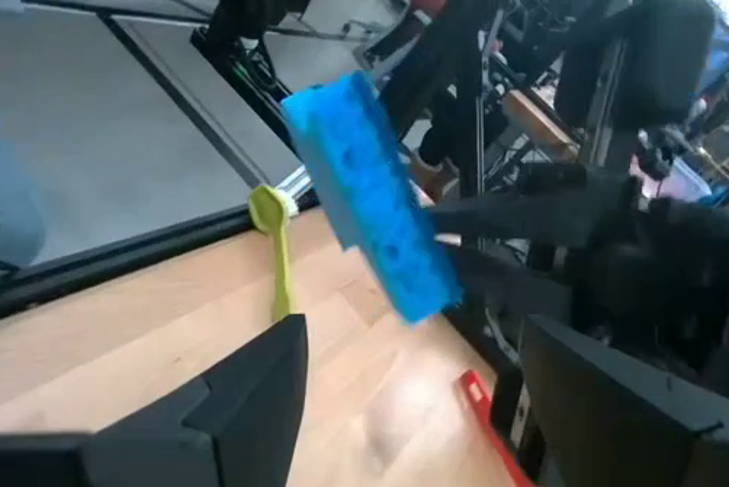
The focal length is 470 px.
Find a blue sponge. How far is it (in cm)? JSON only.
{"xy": [344, 143], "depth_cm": 16.3}
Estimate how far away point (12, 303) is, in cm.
28.8
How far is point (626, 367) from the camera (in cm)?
7.7
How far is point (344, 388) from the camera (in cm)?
39.4
